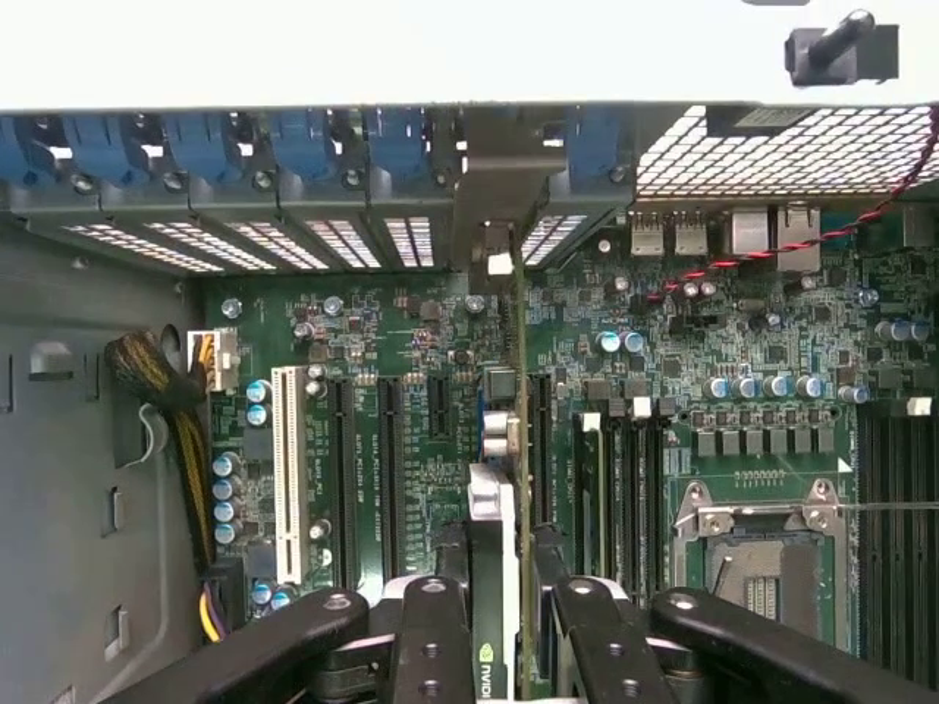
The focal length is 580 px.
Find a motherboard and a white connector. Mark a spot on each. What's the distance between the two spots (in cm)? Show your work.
Motherboard: at (706, 411), depth: about 24.5 cm
White connector: at (288, 380), depth: about 22.5 cm
Difference across the image: about 17.2 cm
Depth difference = 24.5 - 22.5 = 2.0 cm
Straight-line distance = sqrt(difference across the image^2 + depth difference^2) = sqrt(17.2^2 + 2.0^2) = 17.3 cm
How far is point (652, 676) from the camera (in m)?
0.077
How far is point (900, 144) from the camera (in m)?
0.161
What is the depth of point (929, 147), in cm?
13.7
